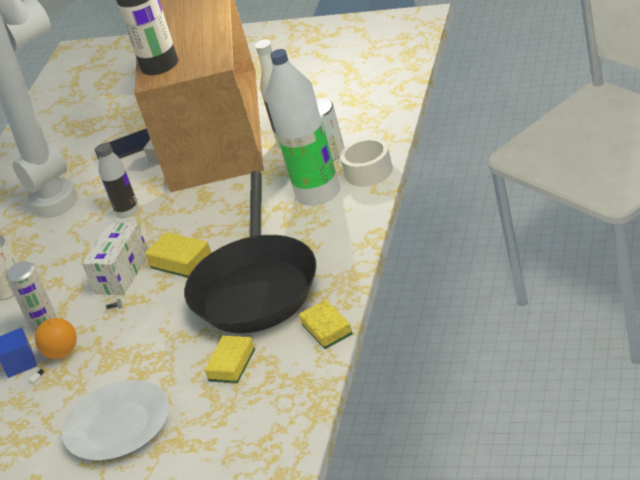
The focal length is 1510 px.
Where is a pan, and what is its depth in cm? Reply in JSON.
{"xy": [252, 277], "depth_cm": 269.8}
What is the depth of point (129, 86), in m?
3.36
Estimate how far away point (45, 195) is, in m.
3.00
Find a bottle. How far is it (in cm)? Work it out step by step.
Pixel: (116, 182)
Opposite edges: (103, 184), (127, 175)
Size in pixels = √((127 − 103)² + (184 − 175)²) = 26 px
Actual size ≈ 5.0 cm
Depth = focal length × actual size / size in pixels = 1510 × 5.0 / 26 = 290.4 cm
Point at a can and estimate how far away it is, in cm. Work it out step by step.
Pixel: (30, 294)
Opposite edges: (16, 263), (43, 321)
Size in pixels = √((43 − 16)² + (321 − 263)²) = 64 px
Actual size ≈ 11.6 cm
Depth = focal length × actual size / size in pixels = 1510 × 11.6 / 64 = 273.7 cm
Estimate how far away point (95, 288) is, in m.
2.76
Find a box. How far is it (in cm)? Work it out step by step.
Pixel: (115, 259)
Opposite edges: (94, 293), (137, 223)
Size in pixels = √((137 − 94)² + (293 − 223)²) = 82 px
Actual size ≈ 15.1 cm
Depth = focal length × actual size / size in pixels = 1510 × 15.1 / 82 = 278.1 cm
